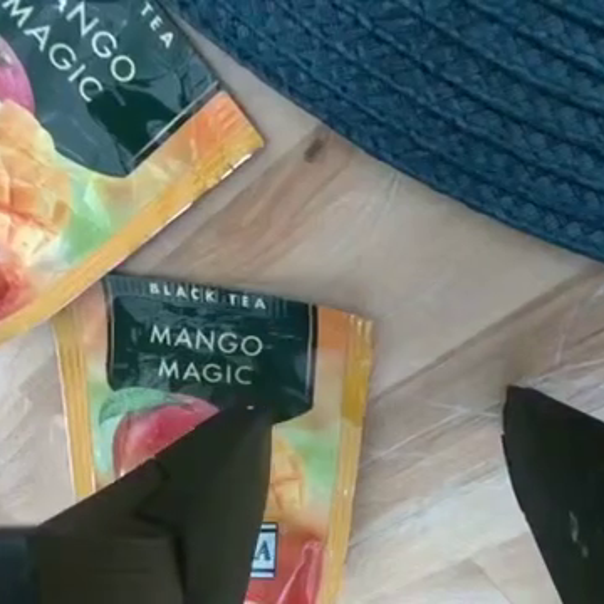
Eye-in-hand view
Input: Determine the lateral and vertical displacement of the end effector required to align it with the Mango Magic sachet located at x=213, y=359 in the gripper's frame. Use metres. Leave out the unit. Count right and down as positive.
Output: -0.032, -0.013
